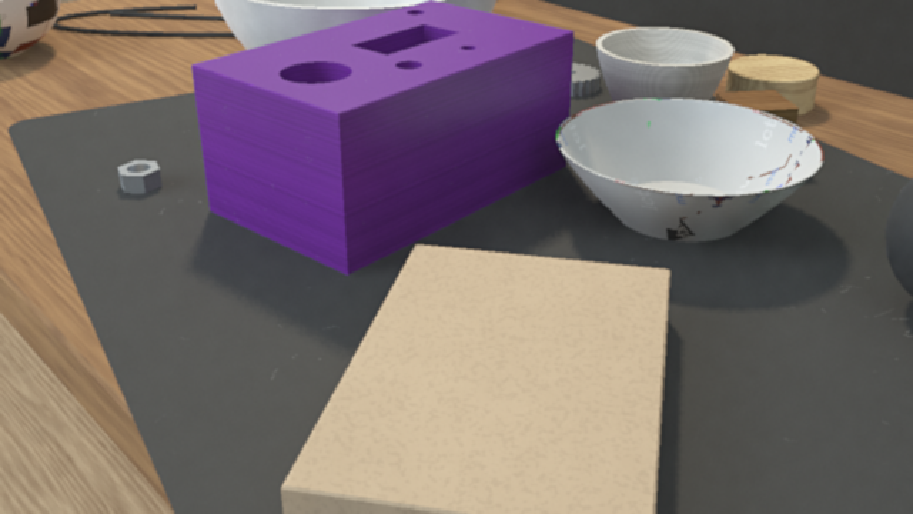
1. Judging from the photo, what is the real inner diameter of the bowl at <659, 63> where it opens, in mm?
74 mm
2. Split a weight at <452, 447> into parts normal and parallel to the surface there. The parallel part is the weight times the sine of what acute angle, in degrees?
0 degrees
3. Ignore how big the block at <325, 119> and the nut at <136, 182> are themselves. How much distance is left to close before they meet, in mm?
42 mm
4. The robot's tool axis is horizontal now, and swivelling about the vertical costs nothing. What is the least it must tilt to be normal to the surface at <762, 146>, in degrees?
38 degrees
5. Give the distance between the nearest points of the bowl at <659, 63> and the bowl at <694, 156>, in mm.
38 mm
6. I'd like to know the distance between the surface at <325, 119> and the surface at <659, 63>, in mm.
294 mm
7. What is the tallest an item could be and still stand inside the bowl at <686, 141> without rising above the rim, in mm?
35 mm
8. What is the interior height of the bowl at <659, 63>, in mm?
42 mm
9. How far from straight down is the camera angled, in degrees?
62 degrees
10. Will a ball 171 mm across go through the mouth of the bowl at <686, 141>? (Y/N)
N
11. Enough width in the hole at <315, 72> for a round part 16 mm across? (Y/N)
Y
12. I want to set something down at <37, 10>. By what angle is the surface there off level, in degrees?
81 degrees
